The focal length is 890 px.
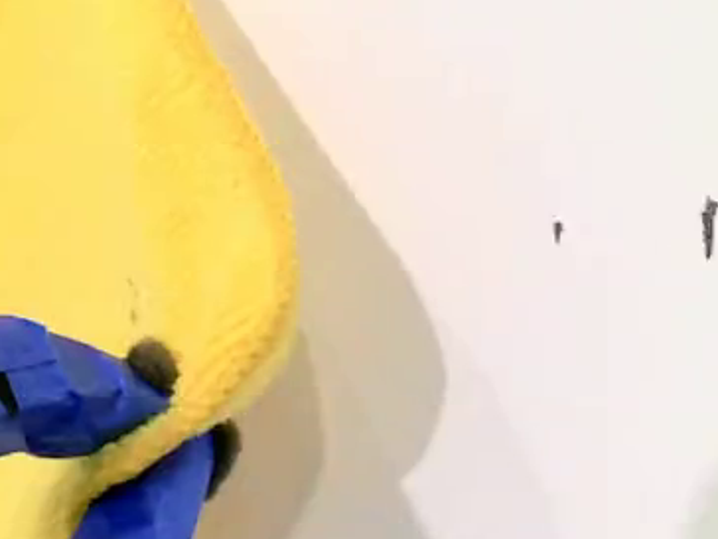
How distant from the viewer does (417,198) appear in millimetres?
164

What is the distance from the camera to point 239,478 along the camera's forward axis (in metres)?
0.184

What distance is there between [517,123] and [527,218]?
0.016 m

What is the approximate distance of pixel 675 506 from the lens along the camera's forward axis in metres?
0.150

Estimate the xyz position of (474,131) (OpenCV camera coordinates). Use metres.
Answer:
(0.020, -0.024, 0.160)

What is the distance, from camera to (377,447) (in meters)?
0.170

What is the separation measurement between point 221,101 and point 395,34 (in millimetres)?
38

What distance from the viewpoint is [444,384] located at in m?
0.163

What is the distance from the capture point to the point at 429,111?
0.163m

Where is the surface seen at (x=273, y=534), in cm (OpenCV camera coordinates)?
(-1.8, 5.5, 18.2)

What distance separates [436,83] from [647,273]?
4.8 centimetres

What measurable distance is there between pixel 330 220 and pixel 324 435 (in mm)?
42

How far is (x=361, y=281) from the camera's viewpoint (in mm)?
169

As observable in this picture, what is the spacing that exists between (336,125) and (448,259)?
3.3 centimetres

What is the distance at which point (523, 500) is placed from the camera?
159 millimetres

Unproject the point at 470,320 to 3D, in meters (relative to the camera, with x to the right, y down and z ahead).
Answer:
(0.020, 0.009, 0.161)

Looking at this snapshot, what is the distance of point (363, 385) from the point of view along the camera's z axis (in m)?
0.170
